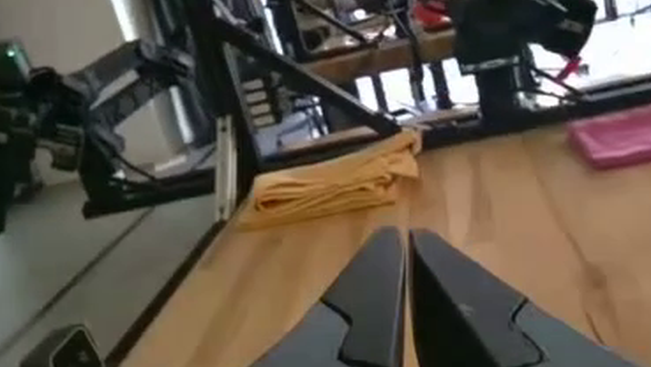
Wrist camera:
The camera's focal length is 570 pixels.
farther from camera (pixel (470, 203) vs pixel (256, 120)): Pixel (256, 120).
pixel (376, 164) distance from pixel (256, 120): 24 cm.
pixel (270, 149) distance from viewpoint: 89 cm.
farther target (pixel (530, 150), pixel (69, 140)): Pixel (69, 140).
distance between pixel (436, 251) and pixel (530, 150): 62 cm.
camera range to pixel (376, 164): 69 cm.
pixel (270, 149) ↔ pixel (69, 140) distance: 30 cm.
